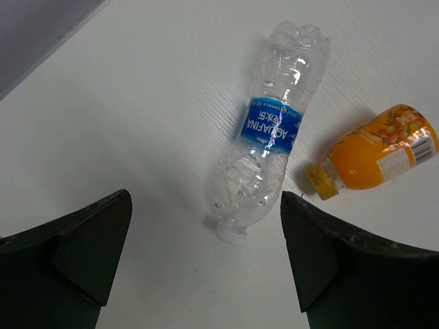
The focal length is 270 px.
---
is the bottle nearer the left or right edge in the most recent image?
Right.

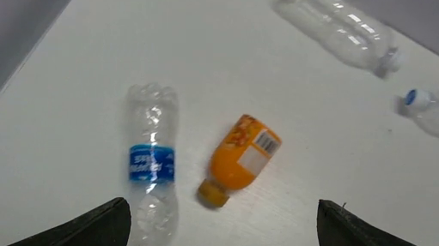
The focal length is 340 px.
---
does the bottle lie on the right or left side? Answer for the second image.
Left.

